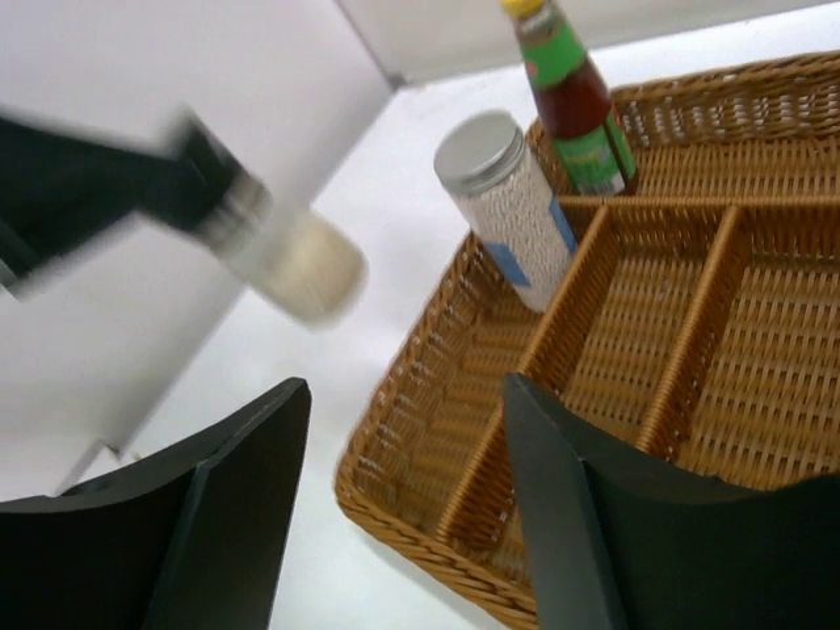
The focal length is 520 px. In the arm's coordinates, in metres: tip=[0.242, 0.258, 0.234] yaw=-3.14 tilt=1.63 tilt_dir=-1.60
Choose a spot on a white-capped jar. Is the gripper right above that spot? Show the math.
White-capped jar: at (491, 176)
Where the gripper would land: (615, 579)
Error right in the picture ≈ 0.018 m, ignoring height (the point only appears left of the landing spot because of the viewpoint)
Error up in the picture ≈ 0.183 m
Picture right, in the arm's axes = (cos(yaw), sin(yaw)) = (cos(-3.14), sin(-3.14)) = (-1.000, -0.002)
Picture up, in the arm's axes = (-sin(yaw), cos(yaw)) = (0.002, -1.000)
Move = error right × picture right + error up × picture up = 0.018 × (-1.000, -0.002) + 0.183 × (0.002, -1.000) = (-0.018, -0.183) m
Target = tip + move = (0.242, 0.258) + (-0.018, -0.183) = (0.224, 0.075) m
Distance to move = √((-0.018)² + (-0.183)²) = 0.184 m
Lined up (within 0.02 m)? 0.184 ≥ 0.02, so no
